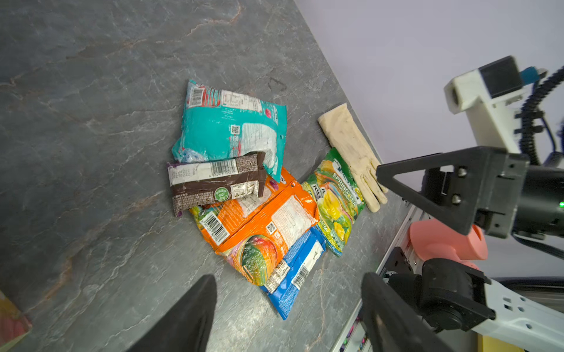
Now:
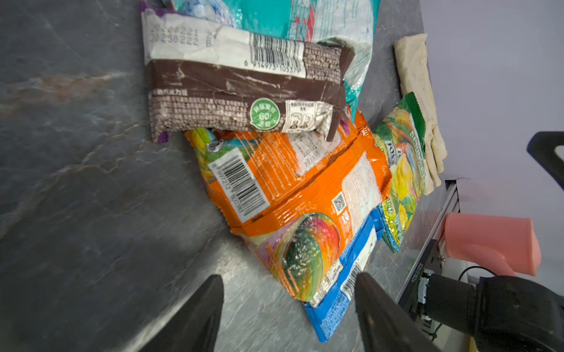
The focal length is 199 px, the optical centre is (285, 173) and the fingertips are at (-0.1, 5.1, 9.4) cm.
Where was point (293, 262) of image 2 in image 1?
[246, 262]
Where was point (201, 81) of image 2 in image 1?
[192, 188]
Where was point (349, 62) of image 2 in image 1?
[263, 157]
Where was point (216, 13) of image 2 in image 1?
[196, 158]
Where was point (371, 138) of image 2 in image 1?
[299, 186]
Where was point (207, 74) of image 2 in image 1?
[194, 185]
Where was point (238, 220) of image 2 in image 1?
[216, 245]
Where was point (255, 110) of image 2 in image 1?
[216, 193]
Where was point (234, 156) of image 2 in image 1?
[211, 215]
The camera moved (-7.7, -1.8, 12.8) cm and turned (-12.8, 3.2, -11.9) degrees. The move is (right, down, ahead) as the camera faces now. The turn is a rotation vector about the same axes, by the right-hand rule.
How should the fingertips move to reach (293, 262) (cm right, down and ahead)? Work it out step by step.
Match in image 1: (246, 262)
Lens distortion: small
Corrected for the turn = (246, 262) rotated by (12.8, -3.2, 11.9) degrees = (225, 204)
Parallax in x = 225 − 293 = -68 px
Pixels from centre = 225 − 285 = -60 px
Depth = (focal length × move right − pixels from centre × move ahead) ÷ parallax = (199 × (-7.7) − (-60) × 12.8) ÷ (-68) = (-1532.3 − (-768)) ÷ (-68) = -764.3 ÷ (-68) = 11.2 cm
Right of the camera ≈ 0.4 cm
Down from the camera ≈ 4.7 cm
From the fingertips = (right, down, depth) − fingertips = (0.4, 4.7, 11.2) − (-0.1, 5.1, 9.4) = (0.5, -0.4, 1.8) cm
If I closed now, would that point be between the fingertips? no
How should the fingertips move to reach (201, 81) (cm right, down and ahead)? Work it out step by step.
Match in image 1: (192, 188)
Lens distortion: small, but non-square pixels can throw off triangulation
Depth ≈ 8.9 cm
Right of the camera ≈ -3.8 cm
Down from the camera ≈ -3.9 cm
From the fingertips = (right, down, depth) − fingertips = (-3.8, -3.9, 8.9) − (-0.1, 5.1, 9.4) = (-3.7, -9.0, -0.5) cm
If I closed now, would that point be between the fingertips? no
